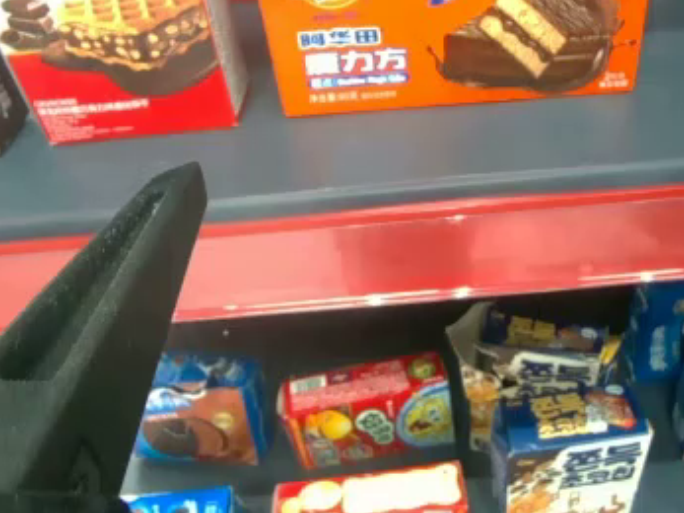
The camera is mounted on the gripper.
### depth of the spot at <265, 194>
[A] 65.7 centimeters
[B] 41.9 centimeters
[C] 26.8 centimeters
[C]

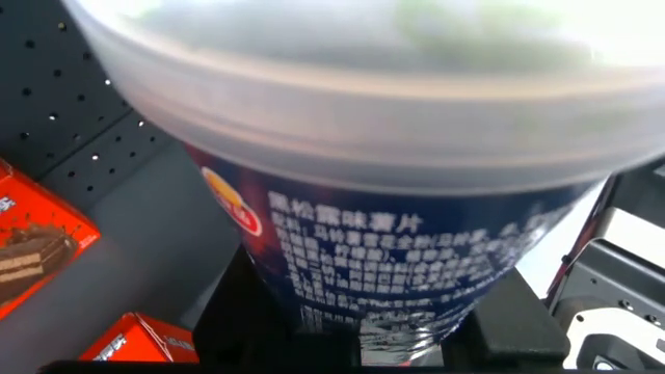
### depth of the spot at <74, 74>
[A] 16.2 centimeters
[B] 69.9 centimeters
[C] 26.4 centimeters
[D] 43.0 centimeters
[C]

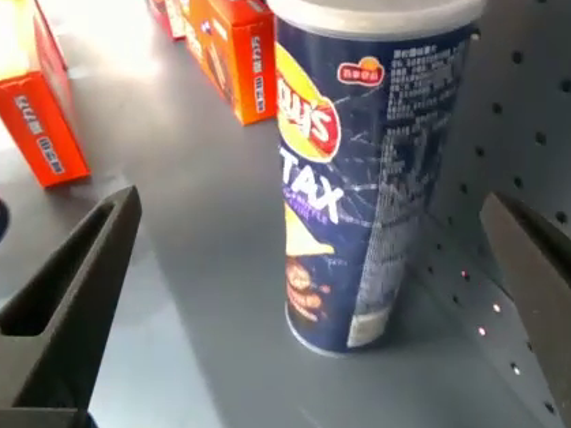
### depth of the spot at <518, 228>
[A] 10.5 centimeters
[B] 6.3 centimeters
[A]

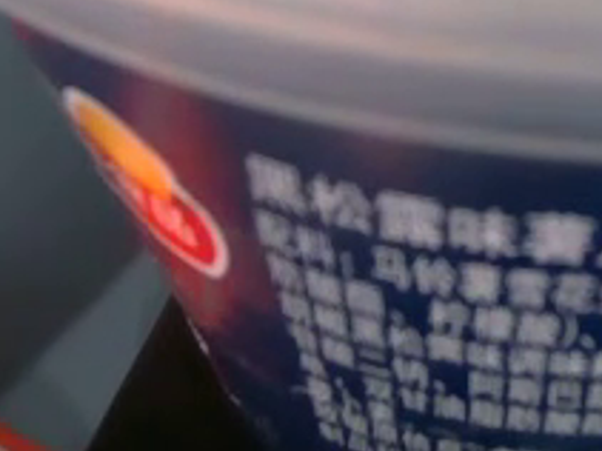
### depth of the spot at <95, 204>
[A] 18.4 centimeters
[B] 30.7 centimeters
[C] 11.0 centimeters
[B]

